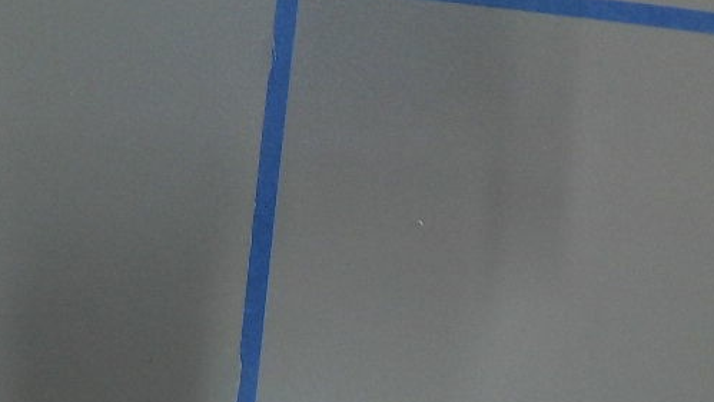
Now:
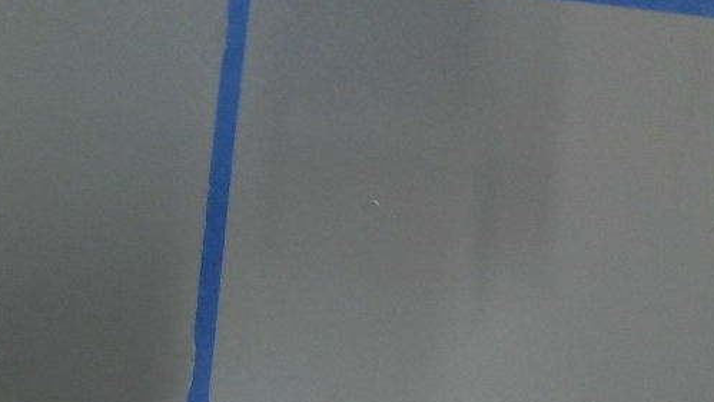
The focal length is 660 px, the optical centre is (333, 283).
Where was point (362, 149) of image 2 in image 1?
[407, 168]
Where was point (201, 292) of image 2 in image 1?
[246, 309]
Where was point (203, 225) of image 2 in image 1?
[249, 243]
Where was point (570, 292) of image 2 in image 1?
[614, 311]
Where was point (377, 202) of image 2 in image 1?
[421, 220]
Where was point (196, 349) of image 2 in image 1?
[241, 366]
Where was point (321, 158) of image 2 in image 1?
[365, 176]
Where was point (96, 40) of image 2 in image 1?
[145, 61]
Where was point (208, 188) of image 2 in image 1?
[253, 206]
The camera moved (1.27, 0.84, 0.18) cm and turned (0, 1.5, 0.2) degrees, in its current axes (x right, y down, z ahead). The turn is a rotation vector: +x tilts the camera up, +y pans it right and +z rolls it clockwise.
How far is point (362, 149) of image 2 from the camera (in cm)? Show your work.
Match in image 1: (407, 168)
Lens distortion: small
Without the rotation = (407, 168) rotated by (0, -1.5, -0.2) degrees = (389, 168)
Shift in x = 389 - 362 = 27 px
Pixels from centre = 389 - 333 = 56 px
Depth = (focal length * move right - pixels from centre * move ahead) / shift = (660 * 1.27 - 56 * 0.18) / 27 = (838.2 - 10.08) / 27 = 828.12 / 27 = 30.7 cm
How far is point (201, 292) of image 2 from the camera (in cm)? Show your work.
Match in image 1: (246, 309)
Lens distortion: small
Without the rotation = (246, 309) rotated by (0, -1.5, -0.2) degrees = (228, 309)
Shift in x = 228 - 201 = 27 px
Pixels from centre = 228 - 333 = -105 px
Depth = (focal length * move right - pixels from centre * move ahead) / shift = (660 * 1.27 - (-105) * 0.18) / 27 = (838.2 - (-18.9)) / 27 = 857.1 / 27 = 31.7 cm
